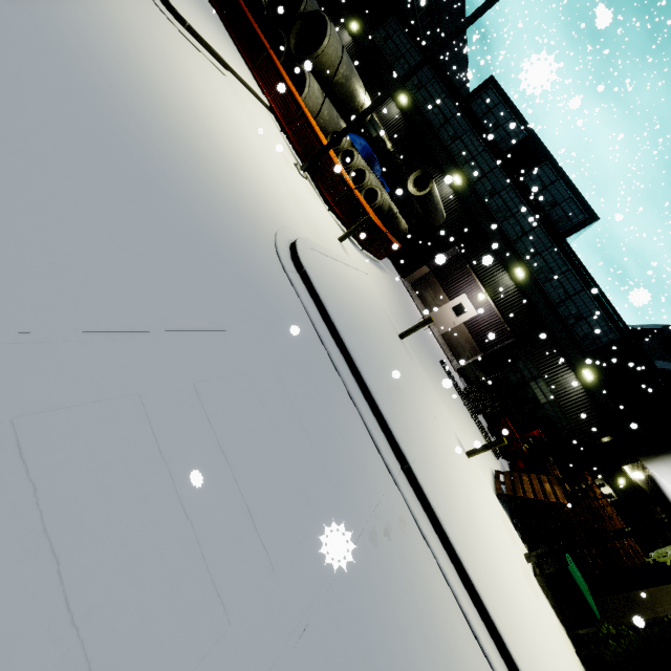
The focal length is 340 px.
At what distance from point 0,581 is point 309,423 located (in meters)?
3.20

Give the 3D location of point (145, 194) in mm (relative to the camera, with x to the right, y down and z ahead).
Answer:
(-2391, -1772, 4215)

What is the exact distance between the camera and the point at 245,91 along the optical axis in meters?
11.5

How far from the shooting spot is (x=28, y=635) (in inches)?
65.7

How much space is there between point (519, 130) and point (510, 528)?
70.5ft

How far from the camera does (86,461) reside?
7.33 ft

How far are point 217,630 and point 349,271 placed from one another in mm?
8547

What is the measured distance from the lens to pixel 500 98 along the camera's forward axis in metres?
20.3

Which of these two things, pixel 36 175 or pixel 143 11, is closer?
pixel 36 175

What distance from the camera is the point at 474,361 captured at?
18.5 m

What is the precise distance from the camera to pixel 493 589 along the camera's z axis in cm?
626

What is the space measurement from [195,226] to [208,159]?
2.38m

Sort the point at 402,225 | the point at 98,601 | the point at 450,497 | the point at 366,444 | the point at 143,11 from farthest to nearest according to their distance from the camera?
the point at 402,225, the point at 143,11, the point at 450,497, the point at 366,444, the point at 98,601

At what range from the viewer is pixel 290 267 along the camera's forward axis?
6.75 m

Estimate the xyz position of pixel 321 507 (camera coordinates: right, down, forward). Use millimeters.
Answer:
(-165, 2014, 3918)

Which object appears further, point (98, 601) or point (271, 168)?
point (271, 168)

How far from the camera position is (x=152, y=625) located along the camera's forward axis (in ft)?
6.83

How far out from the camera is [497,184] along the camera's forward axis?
17.9 meters

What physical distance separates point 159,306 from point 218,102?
7.90 m

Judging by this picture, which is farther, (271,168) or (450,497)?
(271,168)

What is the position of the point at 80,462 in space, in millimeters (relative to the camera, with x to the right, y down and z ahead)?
(-1675, 836, 2201)

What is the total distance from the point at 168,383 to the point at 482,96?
25.7 meters

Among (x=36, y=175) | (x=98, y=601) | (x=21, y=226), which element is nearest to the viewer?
(x=98, y=601)
